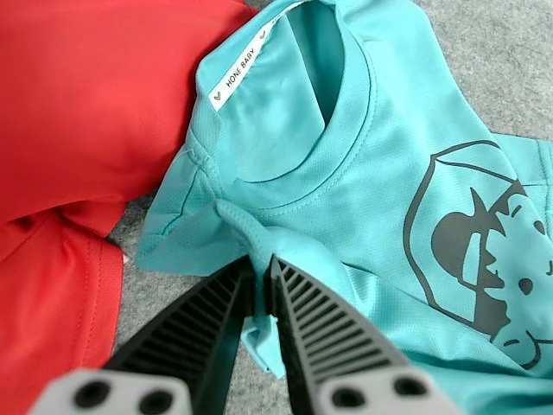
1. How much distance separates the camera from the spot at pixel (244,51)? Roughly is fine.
22 cm
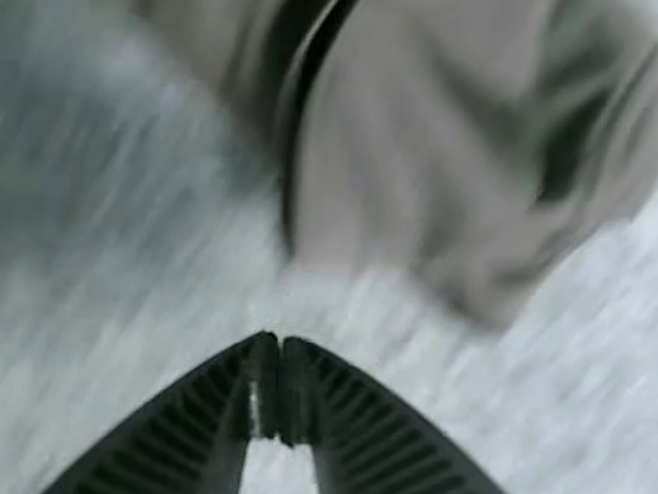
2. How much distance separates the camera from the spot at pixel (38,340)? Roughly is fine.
16 cm
